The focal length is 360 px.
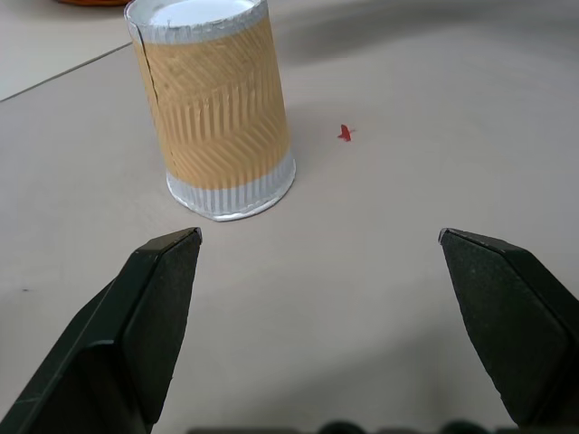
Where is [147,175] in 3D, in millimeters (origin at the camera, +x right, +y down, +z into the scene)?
(-78, -23, 197)

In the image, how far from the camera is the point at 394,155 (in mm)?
195

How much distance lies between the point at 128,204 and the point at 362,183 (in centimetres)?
11.9

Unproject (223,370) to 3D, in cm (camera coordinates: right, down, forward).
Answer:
(-2.3, 5.3, 12.3)

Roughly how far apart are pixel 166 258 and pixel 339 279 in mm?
85

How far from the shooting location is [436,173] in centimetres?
18.5

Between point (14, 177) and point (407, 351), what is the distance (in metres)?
0.223

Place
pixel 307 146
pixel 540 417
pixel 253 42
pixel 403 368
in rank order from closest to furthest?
pixel 540 417 → pixel 403 368 → pixel 253 42 → pixel 307 146

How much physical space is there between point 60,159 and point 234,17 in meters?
0.147

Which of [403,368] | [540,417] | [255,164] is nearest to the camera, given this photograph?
[540,417]

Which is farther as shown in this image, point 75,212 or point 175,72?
point 75,212

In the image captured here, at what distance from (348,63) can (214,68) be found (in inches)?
6.28

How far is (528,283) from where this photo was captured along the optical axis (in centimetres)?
6.7

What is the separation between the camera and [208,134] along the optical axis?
0.480ft

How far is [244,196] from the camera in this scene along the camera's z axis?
0.171 m

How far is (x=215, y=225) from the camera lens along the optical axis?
0.170 metres

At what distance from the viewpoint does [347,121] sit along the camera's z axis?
0.715 feet

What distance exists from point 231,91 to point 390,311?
103 mm

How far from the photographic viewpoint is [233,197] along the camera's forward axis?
169mm

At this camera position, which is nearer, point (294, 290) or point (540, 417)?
point (540, 417)

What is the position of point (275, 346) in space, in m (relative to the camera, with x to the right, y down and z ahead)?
(-0.005, 0.046, 0.129)

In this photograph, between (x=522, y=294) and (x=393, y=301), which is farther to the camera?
(x=393, y=301)

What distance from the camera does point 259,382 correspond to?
121mm
